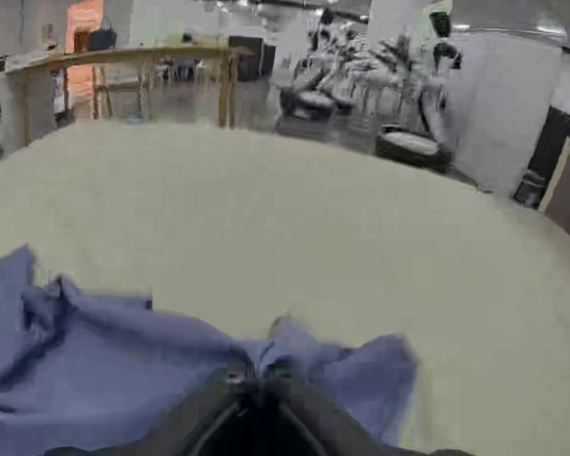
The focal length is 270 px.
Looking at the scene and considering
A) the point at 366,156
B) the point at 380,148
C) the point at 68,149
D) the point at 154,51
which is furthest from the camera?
the point at 380,148

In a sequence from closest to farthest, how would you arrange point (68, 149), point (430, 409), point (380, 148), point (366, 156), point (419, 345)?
point (430, 409), point (419, 345), point (68, 149), point (366, 156), point (380, 148)

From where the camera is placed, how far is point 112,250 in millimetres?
285

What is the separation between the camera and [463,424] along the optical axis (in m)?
0.17

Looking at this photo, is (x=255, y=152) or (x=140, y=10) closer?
(x=255, y=152)

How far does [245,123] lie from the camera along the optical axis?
2960 millimetres

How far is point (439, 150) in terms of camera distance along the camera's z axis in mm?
2125

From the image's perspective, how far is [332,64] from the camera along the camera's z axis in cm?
309.3

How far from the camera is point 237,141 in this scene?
28.59 inches

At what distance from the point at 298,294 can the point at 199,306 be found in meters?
0.10

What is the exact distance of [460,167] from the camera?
2781 millimetres

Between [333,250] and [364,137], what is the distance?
326.2cm

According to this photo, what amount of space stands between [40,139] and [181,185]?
648 millimetres

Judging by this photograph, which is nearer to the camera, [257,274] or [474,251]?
[257,274]

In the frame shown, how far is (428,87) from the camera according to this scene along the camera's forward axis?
6.249 ft

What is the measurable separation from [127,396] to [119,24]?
7.25 metres

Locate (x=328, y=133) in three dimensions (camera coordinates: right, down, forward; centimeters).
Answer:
(52.5, -110.5, 308.7)

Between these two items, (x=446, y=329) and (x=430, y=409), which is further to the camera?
(x=446, y=329)

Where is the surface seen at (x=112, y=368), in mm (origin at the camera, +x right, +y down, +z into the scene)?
(-137, 113, 170)

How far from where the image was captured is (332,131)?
10.487 ft

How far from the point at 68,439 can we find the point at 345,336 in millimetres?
244

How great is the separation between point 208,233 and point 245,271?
86 mm

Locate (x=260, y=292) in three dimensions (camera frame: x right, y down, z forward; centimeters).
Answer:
(-2.5, 6.8, 27.9)
